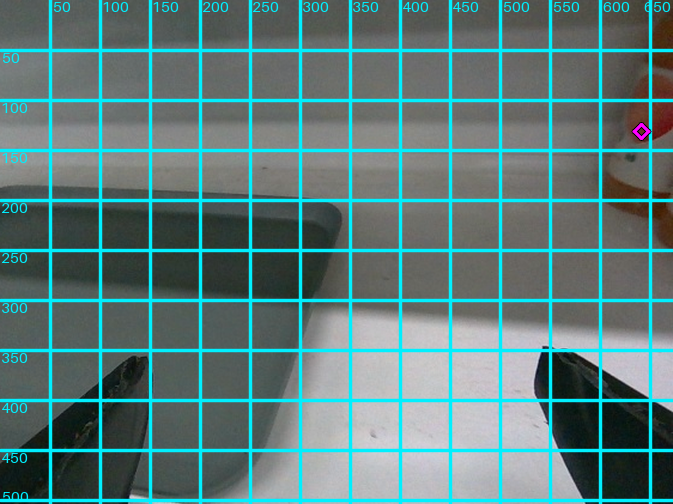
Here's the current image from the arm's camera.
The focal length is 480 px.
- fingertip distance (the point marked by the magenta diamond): 36 centimeters.
